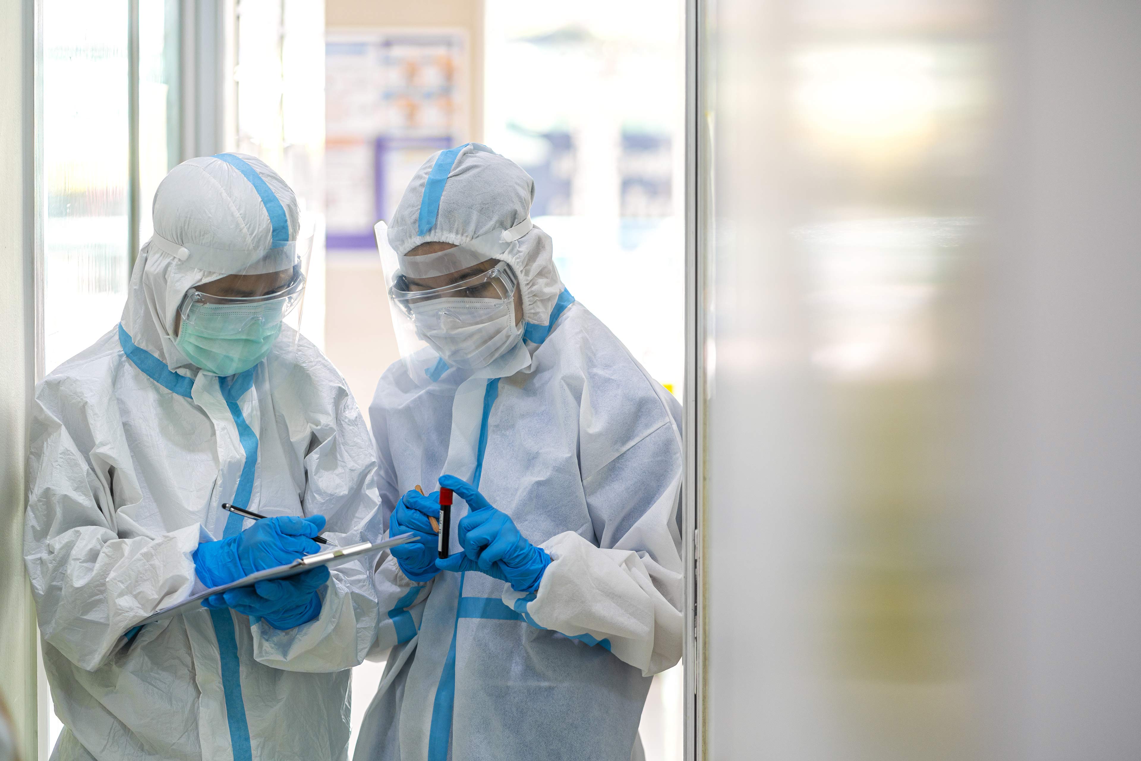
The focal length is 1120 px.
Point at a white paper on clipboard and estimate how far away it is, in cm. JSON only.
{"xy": [282, 573], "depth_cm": 112.5}
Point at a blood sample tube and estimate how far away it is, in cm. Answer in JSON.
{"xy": [445, 520], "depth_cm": 120.9}
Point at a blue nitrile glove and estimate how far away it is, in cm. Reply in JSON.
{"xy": [257, 549], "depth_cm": 116.2}
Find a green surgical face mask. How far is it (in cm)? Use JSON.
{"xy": [229, 334], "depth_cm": 124.1}
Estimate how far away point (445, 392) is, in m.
1.374
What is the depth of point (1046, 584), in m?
0.468
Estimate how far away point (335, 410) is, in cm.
131.5
